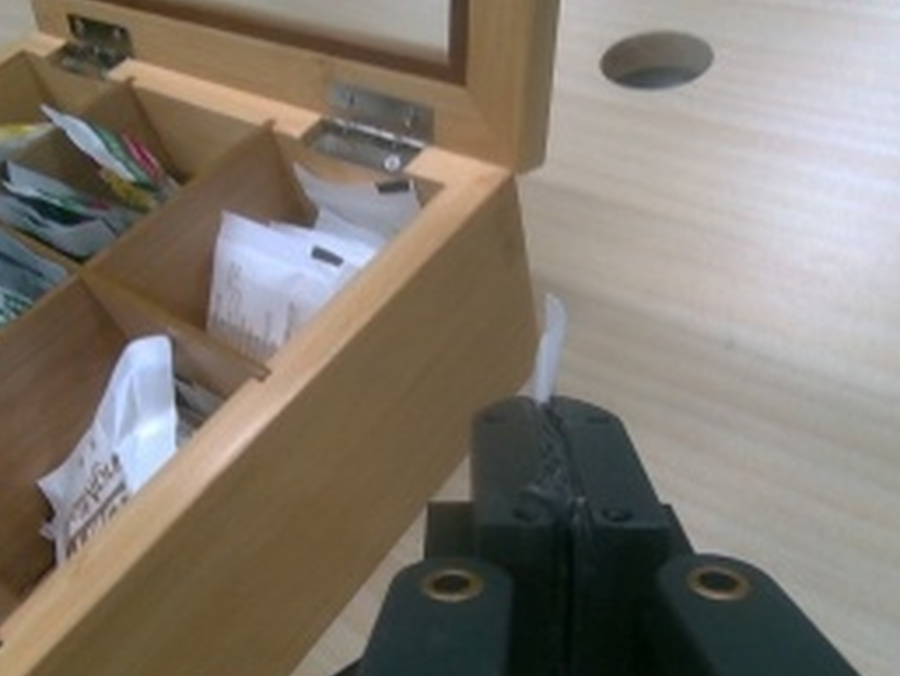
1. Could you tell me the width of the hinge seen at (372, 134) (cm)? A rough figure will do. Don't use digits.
Two centimetres
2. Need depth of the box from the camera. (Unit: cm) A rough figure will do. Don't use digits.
Sixteen centimetres
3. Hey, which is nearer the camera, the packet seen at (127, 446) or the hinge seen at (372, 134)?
The packet
